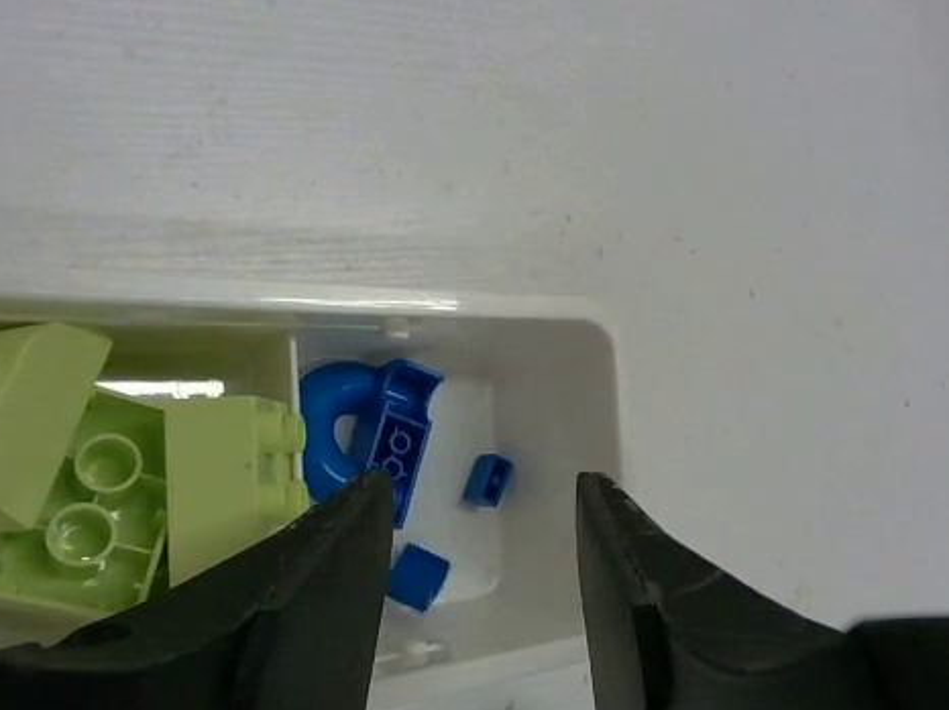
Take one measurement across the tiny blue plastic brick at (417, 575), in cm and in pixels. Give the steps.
Physical size ≈ 1.7 cm
Edge pixels: (404, 603), (430, 552)
Size in pixels = √((430 − 404)² + (603 − 552)²) = 57 px
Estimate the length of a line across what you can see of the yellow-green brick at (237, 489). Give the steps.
Physical size ≈ 3.1 cm
Edge pixels: (171, 492), (305, 487)
Size in pixels = √((305 − 171)² + (492 − 487)²) = 134 px
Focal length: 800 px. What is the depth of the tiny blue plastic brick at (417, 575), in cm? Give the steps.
Distance from the camera = focal length × physical size / size in pixels = 800 × 1.7 / 57 = 23.9 cm
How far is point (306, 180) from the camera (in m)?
0.25
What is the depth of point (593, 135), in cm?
31.4
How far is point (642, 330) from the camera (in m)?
0.32
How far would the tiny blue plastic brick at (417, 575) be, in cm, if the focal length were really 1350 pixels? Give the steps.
Distance from the camera = focal length × physical size / size in pixels = 1350 × 1.7 / 57 = 40.3 cm
